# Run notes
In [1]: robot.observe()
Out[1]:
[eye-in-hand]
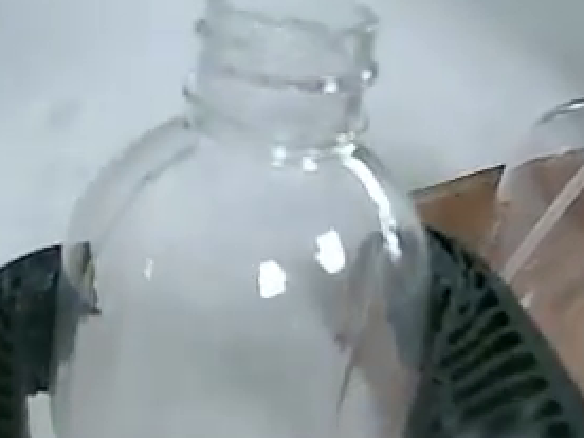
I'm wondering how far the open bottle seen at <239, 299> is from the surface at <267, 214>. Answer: roughly 10mm
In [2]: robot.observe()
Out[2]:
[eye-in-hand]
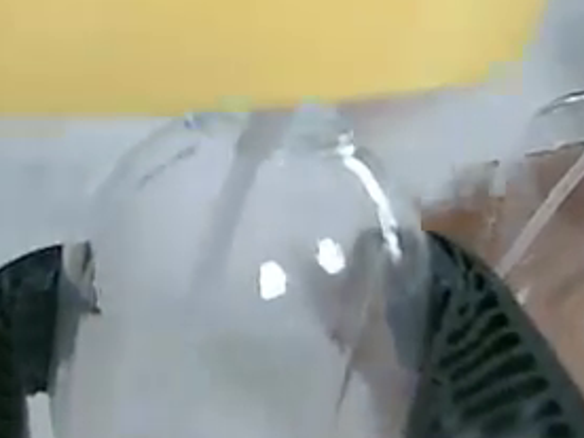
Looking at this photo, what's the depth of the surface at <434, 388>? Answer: roughly 107mm
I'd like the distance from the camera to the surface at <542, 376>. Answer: roughly 105mm
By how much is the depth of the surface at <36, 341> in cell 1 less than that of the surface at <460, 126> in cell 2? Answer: 274mm
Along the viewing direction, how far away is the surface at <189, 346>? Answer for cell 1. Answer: roughly 111mm
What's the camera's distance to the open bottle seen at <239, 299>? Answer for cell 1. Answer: roughly 109mm
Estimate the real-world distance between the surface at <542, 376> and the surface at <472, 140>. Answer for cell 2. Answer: roughly 289mm
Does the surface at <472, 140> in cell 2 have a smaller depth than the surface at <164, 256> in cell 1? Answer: no
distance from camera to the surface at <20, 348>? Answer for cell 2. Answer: roughly 116mm
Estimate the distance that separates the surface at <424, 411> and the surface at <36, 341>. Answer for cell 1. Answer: roughly 48mm
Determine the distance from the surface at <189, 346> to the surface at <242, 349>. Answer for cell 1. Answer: roughly 6mm
